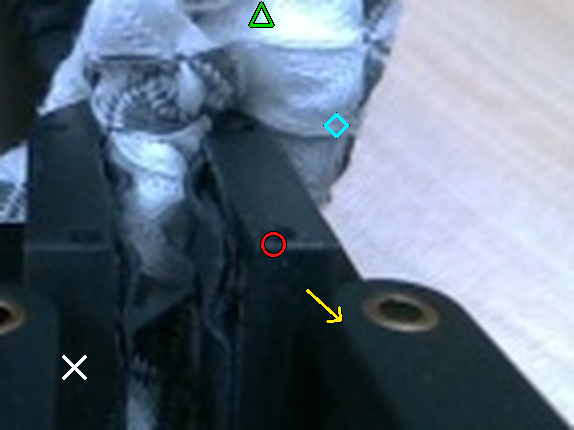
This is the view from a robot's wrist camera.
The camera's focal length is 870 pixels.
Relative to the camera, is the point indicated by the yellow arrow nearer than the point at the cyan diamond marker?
Yes
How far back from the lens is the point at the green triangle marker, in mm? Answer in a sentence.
The point at the green triangle marker sits 93 millimetres from the camera.
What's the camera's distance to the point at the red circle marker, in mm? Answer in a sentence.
The estimated depth of the point at the red circle marker from the camera is 76 millimetres.
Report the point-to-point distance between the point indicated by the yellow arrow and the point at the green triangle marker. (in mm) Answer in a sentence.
The real-world distance between the point indicated by the yellow arrow and the point at the green triangle marker is approximately 37 millimetres.
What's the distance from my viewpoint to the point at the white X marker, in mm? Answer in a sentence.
The range from the camera to the point at the white X marker is 74 millimetres.
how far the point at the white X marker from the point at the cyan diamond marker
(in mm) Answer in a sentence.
The actual distance between the point at the white X marker and the point at the cyan diamond marker is close to 42 millimetres.
